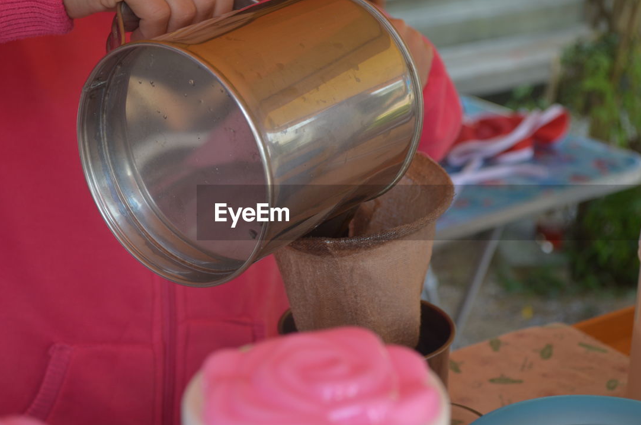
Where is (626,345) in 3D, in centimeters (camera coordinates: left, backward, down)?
(-34, -81, 15)

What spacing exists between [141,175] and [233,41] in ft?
0.55

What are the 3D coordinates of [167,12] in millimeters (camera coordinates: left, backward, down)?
(112, -534, -146)

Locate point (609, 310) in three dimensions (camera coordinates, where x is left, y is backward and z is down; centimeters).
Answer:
(-89, -226, 30)

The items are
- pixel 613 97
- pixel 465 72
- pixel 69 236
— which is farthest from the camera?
pixel 465 72

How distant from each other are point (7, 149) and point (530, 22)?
293 cm

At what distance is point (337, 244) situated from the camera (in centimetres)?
51

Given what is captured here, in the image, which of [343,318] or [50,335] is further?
[50,335]

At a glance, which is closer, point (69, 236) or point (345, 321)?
point (345, 321)

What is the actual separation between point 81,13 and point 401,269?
321 millimetres

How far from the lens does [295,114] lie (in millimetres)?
439

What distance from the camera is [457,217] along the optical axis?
56.9 inches

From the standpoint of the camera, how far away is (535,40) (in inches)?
128

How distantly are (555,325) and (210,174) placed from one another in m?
0.46

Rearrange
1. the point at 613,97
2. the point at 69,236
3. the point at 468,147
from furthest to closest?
the point at 613,97 → the point at 468,147 → the point at 69,236

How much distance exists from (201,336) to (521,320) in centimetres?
165

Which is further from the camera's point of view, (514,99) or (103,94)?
(514,99)

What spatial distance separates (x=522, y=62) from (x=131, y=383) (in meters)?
2.59

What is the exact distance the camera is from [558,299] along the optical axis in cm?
238

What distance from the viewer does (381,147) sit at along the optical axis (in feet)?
1.68

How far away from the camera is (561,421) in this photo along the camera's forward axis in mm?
471

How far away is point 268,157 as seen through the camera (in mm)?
420

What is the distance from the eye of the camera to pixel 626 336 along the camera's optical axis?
825mm
